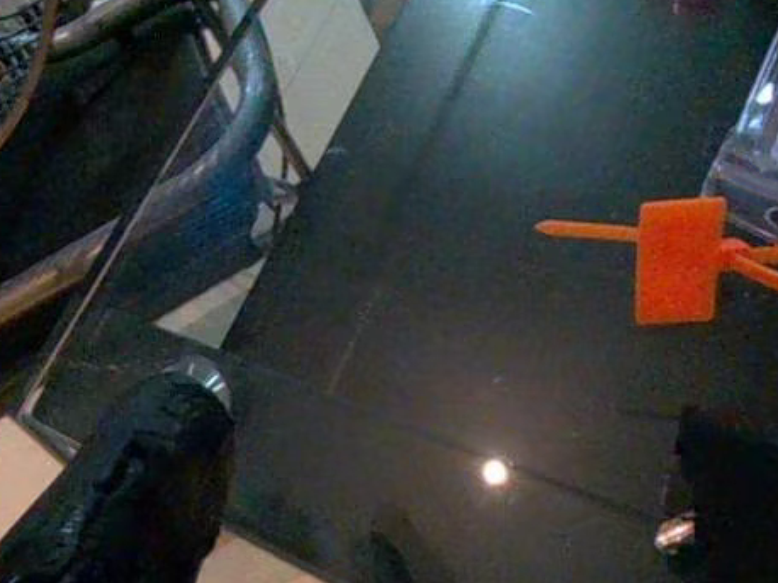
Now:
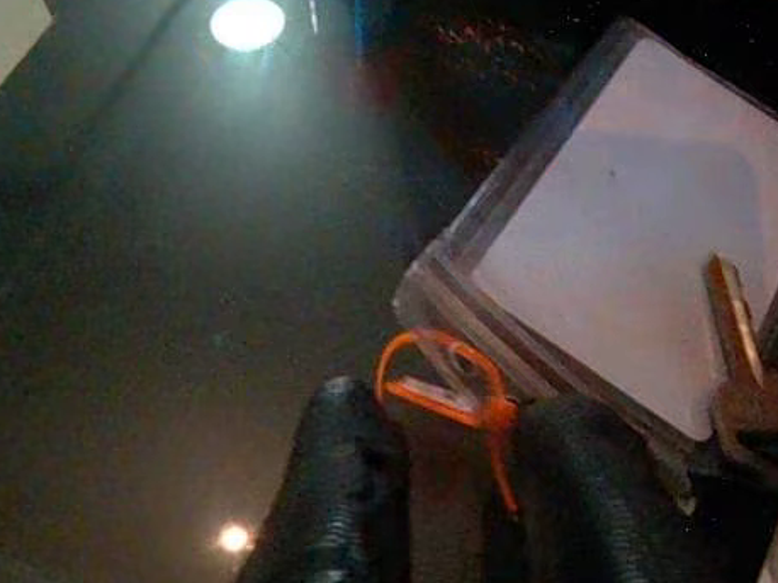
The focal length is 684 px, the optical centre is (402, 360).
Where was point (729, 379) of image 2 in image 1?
out of view
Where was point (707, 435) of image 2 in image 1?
out of view
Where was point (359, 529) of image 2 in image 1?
on the gripper
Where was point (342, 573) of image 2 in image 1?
on the gripper
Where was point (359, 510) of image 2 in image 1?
on the gripper
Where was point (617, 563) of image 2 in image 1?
on the gripper
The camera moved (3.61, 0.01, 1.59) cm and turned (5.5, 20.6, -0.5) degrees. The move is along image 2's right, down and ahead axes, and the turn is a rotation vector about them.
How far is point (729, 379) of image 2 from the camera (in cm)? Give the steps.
In image 1: out of view, so can't triangulate
Estimated depth ≈ 11.7 cm
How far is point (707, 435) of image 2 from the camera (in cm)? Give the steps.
In image 1: out of view, so can't triangulate
Estimated depth ≈ 11.3 cm
